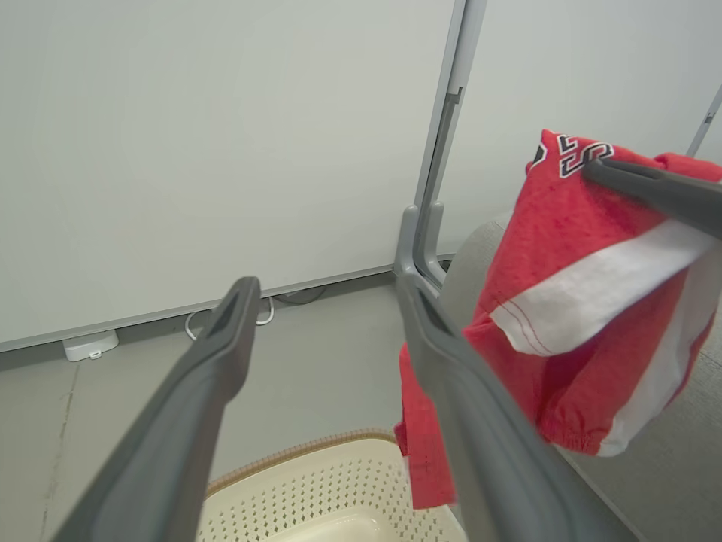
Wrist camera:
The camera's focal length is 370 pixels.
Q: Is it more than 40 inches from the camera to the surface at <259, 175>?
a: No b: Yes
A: a
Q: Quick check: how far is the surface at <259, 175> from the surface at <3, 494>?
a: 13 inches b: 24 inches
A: b
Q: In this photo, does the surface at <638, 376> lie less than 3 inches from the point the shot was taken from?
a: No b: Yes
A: a
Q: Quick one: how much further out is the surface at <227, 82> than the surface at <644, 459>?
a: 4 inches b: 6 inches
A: b
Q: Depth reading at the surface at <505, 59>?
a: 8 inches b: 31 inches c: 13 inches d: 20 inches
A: b
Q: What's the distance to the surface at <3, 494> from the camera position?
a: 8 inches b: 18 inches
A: b
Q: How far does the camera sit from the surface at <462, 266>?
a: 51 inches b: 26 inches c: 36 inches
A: b
